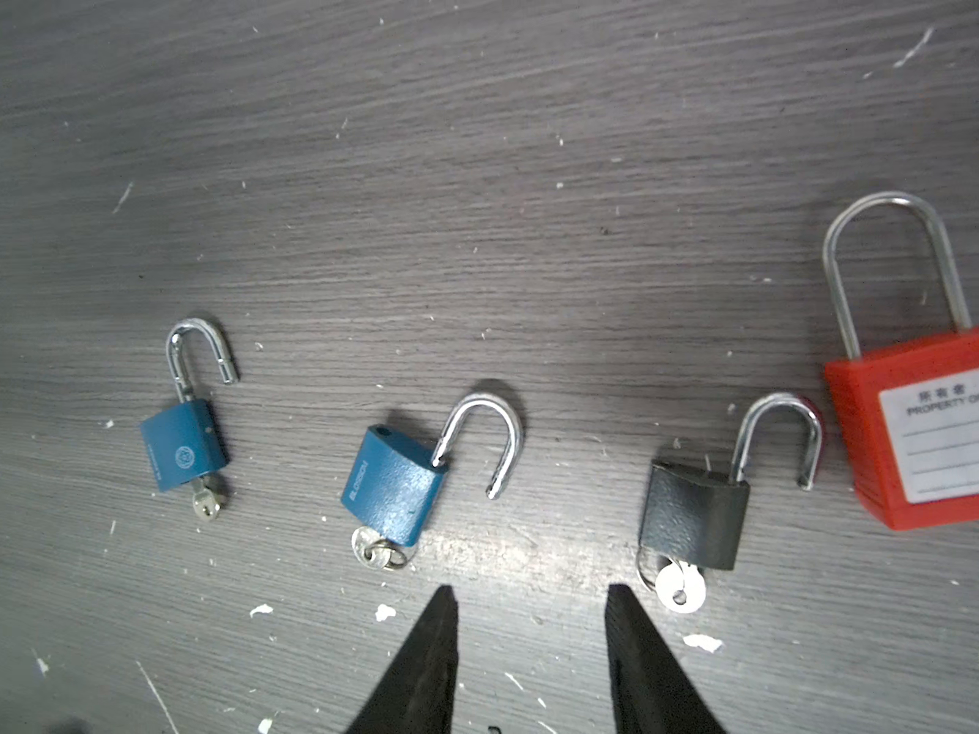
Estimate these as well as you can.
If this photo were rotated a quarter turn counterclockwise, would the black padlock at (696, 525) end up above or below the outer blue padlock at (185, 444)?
Above.
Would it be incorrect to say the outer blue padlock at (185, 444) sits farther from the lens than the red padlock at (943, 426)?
No.
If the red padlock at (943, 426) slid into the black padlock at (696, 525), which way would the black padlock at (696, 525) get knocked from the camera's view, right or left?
Left.
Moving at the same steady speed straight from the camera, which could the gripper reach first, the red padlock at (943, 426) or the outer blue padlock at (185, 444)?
The red padlock.
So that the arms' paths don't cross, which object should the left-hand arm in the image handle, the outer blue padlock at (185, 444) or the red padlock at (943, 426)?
The outer blue padlock.
